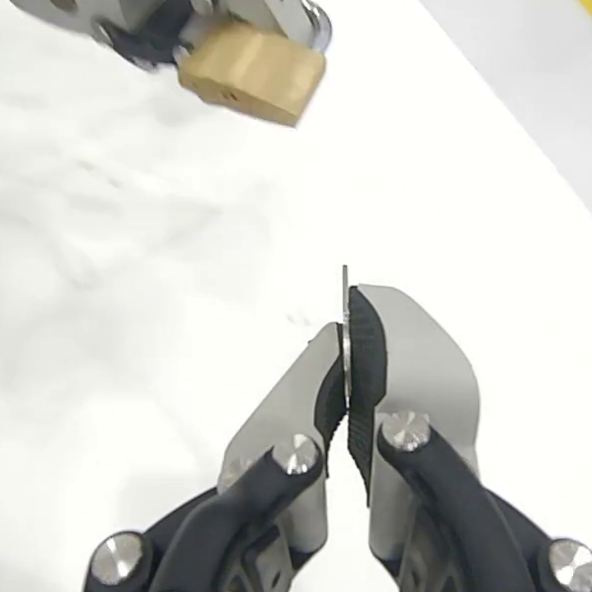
1. Is the breadth of the brass lock smaller than 4 centimetres? Answer yes or no.
yes
2. In this picture, how far from the camera is the brass lock in cm?
15.8
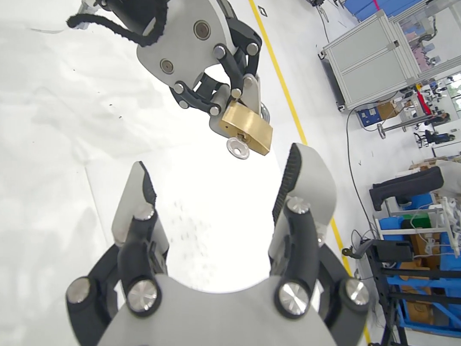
3. In this picture, how far from the camera is the key in cm?
15.5
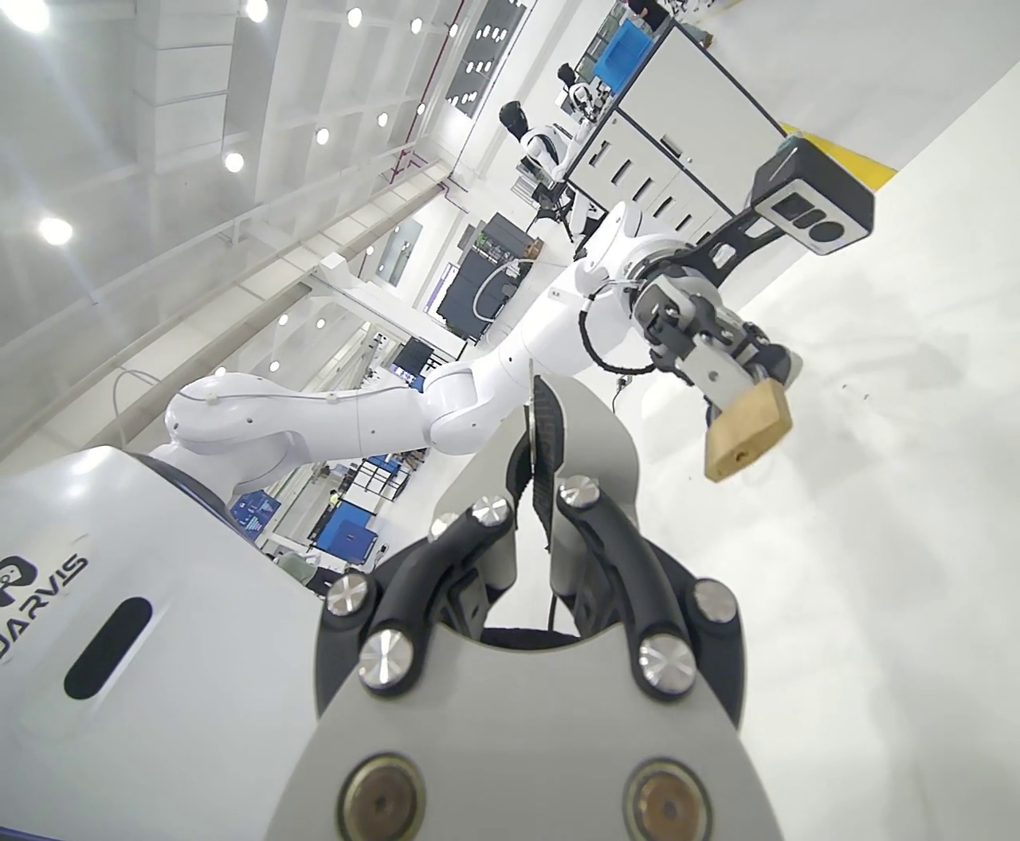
4. In this picture, how far from the camera is the lock in cm?
17.1
